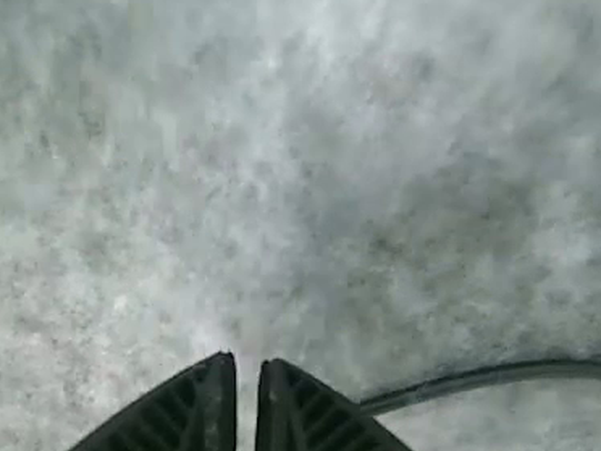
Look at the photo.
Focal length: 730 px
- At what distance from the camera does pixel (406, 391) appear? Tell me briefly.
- Looking through the camera, pixel (406, 391) is about 13.7 cm away.
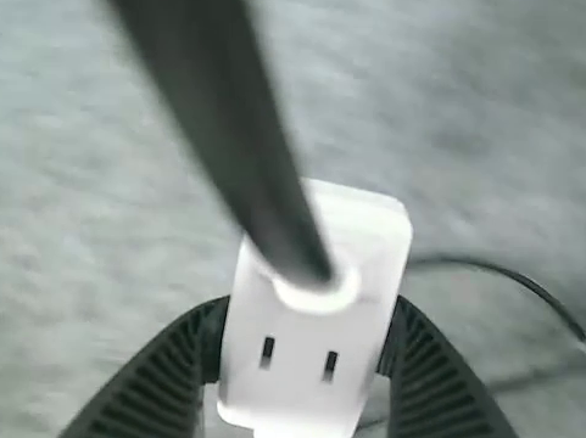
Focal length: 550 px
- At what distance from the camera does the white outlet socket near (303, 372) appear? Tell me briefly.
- Looking through the camera, the white outlet socket near (303, 372) is about 11.5 cm away.
